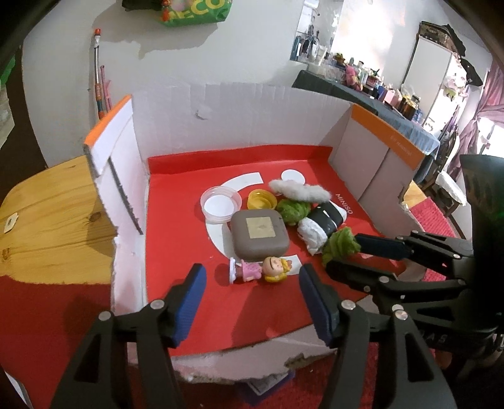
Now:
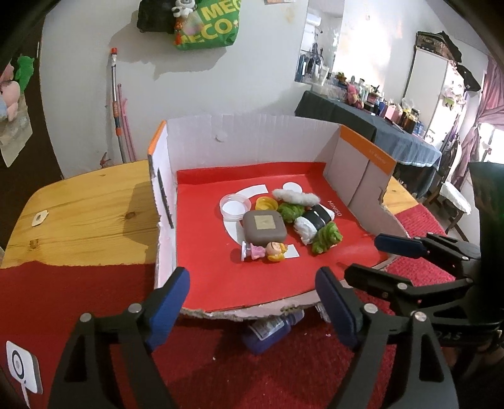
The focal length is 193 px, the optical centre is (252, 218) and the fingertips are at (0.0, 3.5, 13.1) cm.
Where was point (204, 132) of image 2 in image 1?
[181, 107]
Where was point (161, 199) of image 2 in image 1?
[121, 201]
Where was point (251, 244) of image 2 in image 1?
[243, 261]
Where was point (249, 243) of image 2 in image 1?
[239, 258]
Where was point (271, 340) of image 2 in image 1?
[270, 391]
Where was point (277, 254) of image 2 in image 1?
[278, 275]
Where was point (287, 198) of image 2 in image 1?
[289, 193]
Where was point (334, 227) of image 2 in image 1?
[350, 235]
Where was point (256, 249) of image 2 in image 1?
[249, 268]
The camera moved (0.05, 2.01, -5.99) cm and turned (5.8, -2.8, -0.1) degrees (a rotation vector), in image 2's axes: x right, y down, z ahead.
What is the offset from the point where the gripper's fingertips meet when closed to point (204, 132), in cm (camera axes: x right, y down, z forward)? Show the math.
Match in image 1: (181, 107)
Lens distortion: too large to triangulate
Depth by eye ≈ 24.1 cm
Right of the camera ≈ -6.6 cm
Down from the camera ≈ -11.7 cm
From the fingertips = (right, down, depth) - fingertips = (-6.6, -11.7, 24.1) - (0.0, 3.5, 13.1) = (-6.6, -15.2, 11.0) cm
Between the fingers? no
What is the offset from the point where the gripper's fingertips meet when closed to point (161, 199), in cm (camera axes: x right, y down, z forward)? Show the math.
Match in image 1: (121, 201)
Lens distortion: too large to triangulate
Depth by eye ≈ 19.4 cm
Right of the camera ≈ -9.9 cm
Down from the camera ≈ -2.0 cm
From the fingertips = (right, down, depth) - fingertips = (-9.9, -2.0, 19.4) - (0.0, 3.5, 13.1) = (-9.9, -5.5, 6.3) cm
Between the fingers? no
